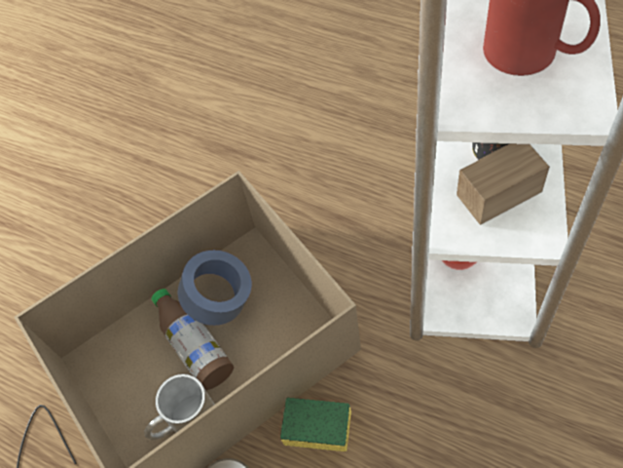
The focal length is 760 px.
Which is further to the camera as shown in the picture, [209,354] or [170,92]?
[170,92]

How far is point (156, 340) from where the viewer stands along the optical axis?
1254mm

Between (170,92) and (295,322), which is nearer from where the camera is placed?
(295,322)

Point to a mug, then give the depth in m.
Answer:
(178, 405), 1.191 m

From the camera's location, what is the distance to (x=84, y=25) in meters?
1.647

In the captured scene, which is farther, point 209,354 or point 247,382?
point 209,354

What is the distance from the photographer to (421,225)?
0.902 metres

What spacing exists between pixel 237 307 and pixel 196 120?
0.460 m

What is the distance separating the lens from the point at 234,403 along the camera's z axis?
1.042 m

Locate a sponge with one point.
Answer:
(315,424)

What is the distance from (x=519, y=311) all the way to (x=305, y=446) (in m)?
0.395

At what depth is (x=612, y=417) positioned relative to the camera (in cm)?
112.3

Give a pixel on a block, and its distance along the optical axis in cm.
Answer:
(501, 180), 95.3 cm

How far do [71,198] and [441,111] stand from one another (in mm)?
871

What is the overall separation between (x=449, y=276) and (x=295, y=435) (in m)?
0.360

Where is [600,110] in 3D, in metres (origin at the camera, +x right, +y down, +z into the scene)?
(0.286, -0.122, 0.753)

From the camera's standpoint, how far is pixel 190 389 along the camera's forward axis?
3.845 ft

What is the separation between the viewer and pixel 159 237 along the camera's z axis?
119.0 cm

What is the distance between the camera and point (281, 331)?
1.240 meters

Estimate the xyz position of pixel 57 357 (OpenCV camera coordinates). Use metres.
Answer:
(-0.409, 0.199, 1.228)
